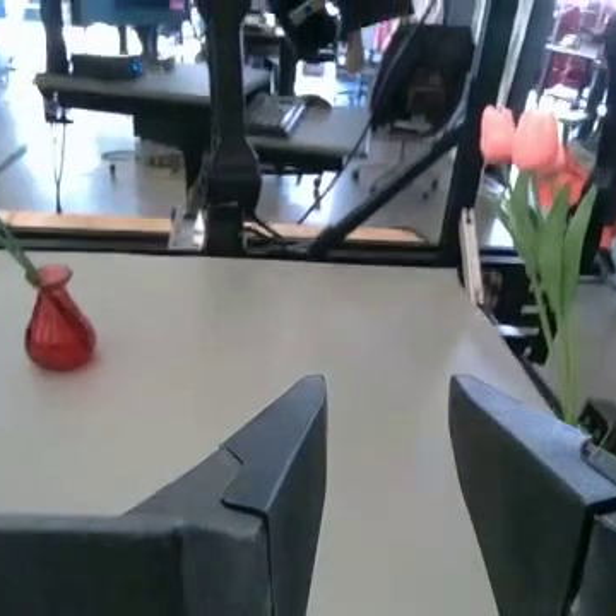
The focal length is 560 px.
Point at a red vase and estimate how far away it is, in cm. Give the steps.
Position in the image: (62, 339)
Edges: (59, 266), (59, 370)
Size in pixels = 370 - 266 = 104 px
Physical size ≈ 10.7 cm
Depth = focal length · physical size / size in pixels = 560 · 10.7 / 104 = 57.6 cm
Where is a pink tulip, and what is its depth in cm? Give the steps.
Position in the image: (498, 127)
Edges: (496, 163), (499, 109)
Size in pixels = √((499 - 496)² + (163 - 109)²) = 54 px
Physical size ≈ 4.3 cm
Depth = focal length · physical size / size in pixels = 560 · 4.3 / 54 = 44.6 cm
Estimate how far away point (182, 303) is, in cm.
71.1
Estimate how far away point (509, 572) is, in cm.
7.9
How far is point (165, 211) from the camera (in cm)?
325.9
